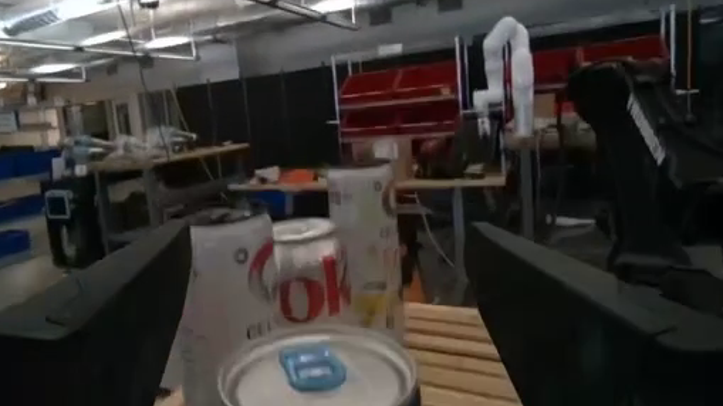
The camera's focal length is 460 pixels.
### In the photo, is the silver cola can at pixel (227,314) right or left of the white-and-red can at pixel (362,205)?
Left

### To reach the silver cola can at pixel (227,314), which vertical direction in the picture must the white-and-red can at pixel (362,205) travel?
Down

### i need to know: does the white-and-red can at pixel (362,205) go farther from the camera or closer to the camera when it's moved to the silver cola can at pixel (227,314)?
Closer

